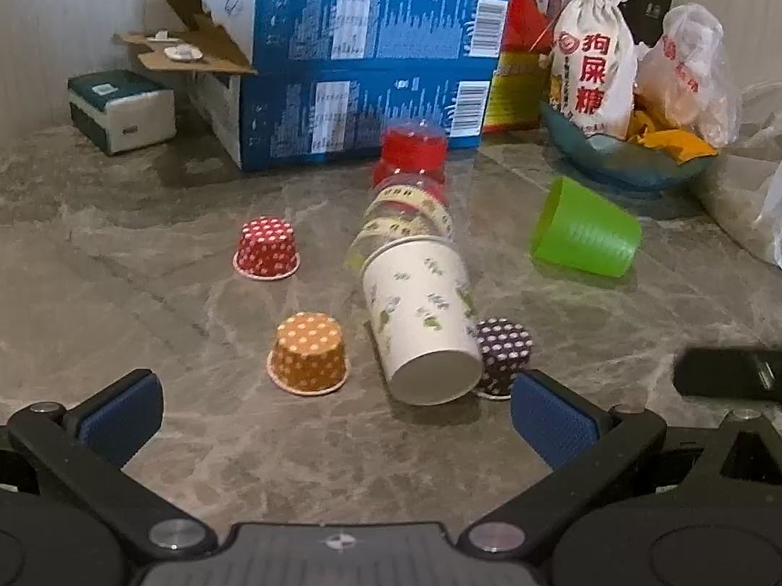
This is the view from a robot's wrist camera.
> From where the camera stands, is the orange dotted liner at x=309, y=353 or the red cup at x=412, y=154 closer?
The orange dotted liner is in front.
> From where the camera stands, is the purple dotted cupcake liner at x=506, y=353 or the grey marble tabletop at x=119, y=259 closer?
The purple dotted cupcake liner is in front.
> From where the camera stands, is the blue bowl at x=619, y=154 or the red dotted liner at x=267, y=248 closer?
The red dotted liner is in front.
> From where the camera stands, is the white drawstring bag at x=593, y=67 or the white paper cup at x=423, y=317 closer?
The white paper cup is in front.
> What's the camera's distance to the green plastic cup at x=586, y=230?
I'd estimate 40 cm.
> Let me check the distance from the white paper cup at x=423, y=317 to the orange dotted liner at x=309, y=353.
6 cm
